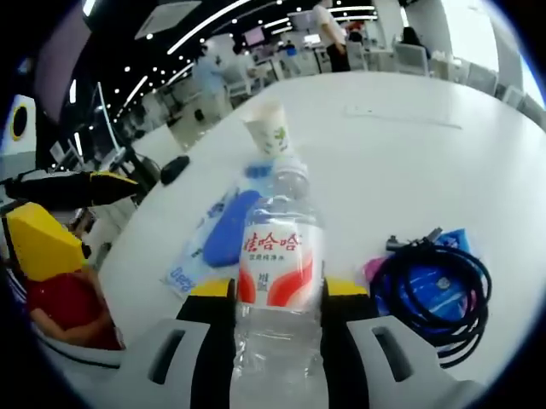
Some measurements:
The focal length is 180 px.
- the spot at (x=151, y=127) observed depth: 352 cm.
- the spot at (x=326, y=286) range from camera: 9 cm.
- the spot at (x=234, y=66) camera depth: 205 cm.
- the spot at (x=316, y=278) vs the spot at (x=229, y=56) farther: The spot at (x=229, y=56).
